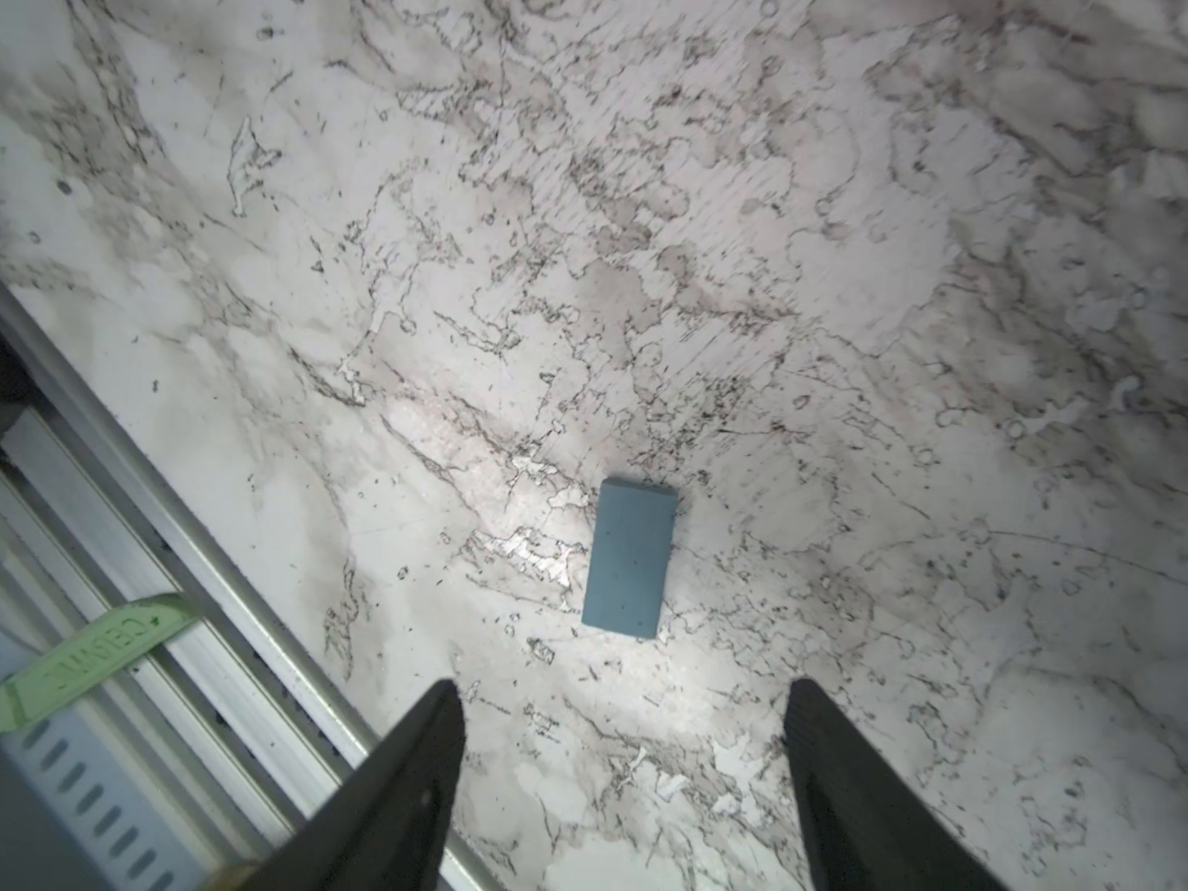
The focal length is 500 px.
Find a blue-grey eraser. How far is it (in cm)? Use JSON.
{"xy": [633, 508], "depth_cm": 15.9}
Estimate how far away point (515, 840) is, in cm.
18.2
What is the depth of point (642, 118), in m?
0.161
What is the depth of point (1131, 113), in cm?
14.5
